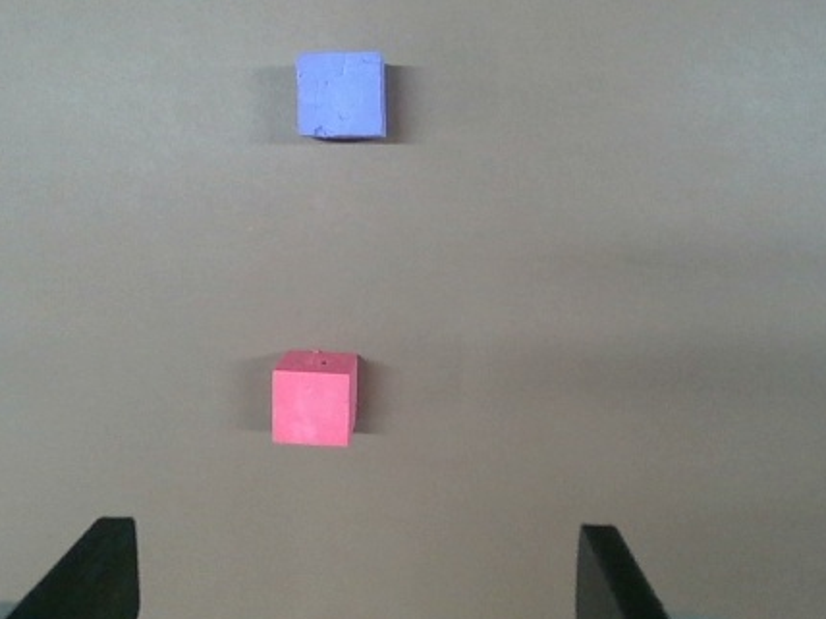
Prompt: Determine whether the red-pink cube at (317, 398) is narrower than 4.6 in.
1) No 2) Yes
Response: 2

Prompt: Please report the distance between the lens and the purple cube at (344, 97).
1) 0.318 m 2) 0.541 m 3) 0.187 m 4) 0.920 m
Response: 2

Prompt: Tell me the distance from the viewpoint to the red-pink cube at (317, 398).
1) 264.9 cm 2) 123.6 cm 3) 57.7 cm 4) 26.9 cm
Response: 3

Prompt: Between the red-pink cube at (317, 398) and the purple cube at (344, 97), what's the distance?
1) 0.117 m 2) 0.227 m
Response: 2

